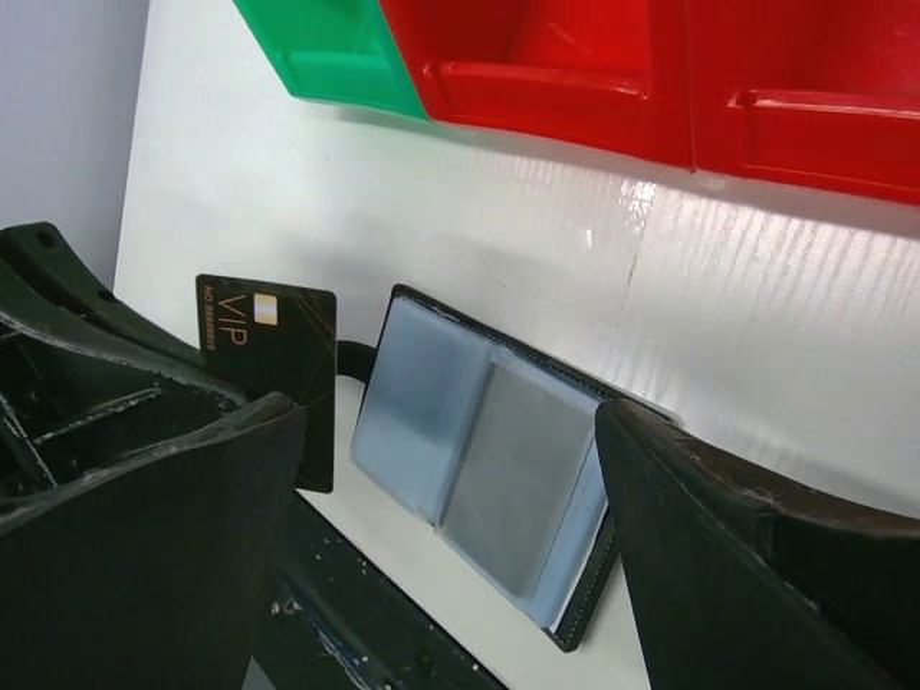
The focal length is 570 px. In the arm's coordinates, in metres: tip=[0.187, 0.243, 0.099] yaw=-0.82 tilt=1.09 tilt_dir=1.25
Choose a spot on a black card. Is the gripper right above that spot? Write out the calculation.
Black card: at (266, 331)
Where the gripper would land: (611, 394)
Offset right in the image ≈ -0.092 m
Offset up in the image ≈ 0.023 m
Image right, in the arm's axes = (cos(yaw), sin(yaw)) = (cos(-0.82), sin(-0.82)) = (0.682, -0.731)
Image up, in the arm's axes = (-sin(yaw), cos(yaw)) = (0.731, 0.682)
Move = offset right × image right + offset up × image up = -0.092 × (0.682, -0.731) + 0.023 × (0.731, 0.682) = (-0.046, 0.083) m
Target = tip + move = (0.187, 0.243) + (-0.046, 0.083) = (0.141, 0.326) m
Length of the move = √((-0.046)² + 0.083²) = 0.095 m
Lined up (within 0.02 m)? 0.095 ≥ 0.02, so no
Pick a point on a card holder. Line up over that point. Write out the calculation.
Card holder: at (475, 431)
Where the gripper would land: (611, 394)
Offset right in the image ≈ -0.065 m
Offset up in the image ≈ -0.020 m
Image right, in the arm's axes = (cos(yaw), sin(yaw)) = (cos(-0.82), sin(-0.82)) = (0.682, -0.731)
Image up, in the arm's axes = (-sin(yaw), cos(yaw)) = (0.731, 0.682)
Move = offset right × image right + offset up × image up = -0.065 × (0.682, -0.731) + (-0.020) × (0.731, 0.682) = (-0.059, 0.034) m
Target = tip + move = (0.187, 0.243) + (-0.059, 0.034) = (0.128, 0.277) m
Length of the move = √((-0.059)² + 0.034²) = 0.068 m
Lined up to begin with (within 0.02 m)? 0.068 ≥ 0.02, so no
